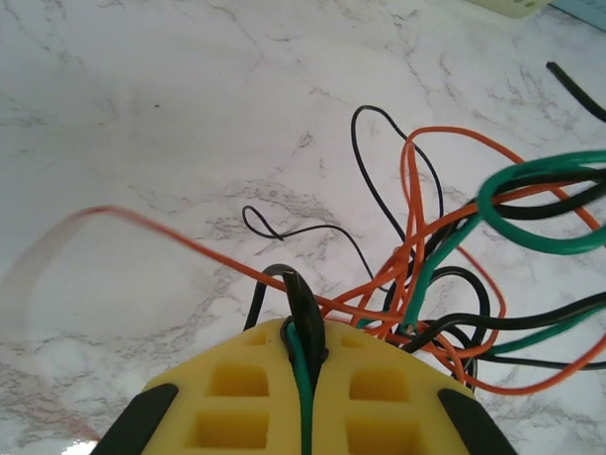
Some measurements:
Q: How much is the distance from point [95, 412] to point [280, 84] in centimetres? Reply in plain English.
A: Close to 22.3 centimeters.
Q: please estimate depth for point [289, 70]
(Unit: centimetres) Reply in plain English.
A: Estimated at 26.3 centimeters.
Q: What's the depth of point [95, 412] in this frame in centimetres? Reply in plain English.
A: Looks like 20.1 centimeters.
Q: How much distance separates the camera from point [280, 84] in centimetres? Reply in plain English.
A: Roughly 25.9 centimeters from the viewpoint.
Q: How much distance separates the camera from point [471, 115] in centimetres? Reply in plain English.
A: I'd say 33.0 centimeters.
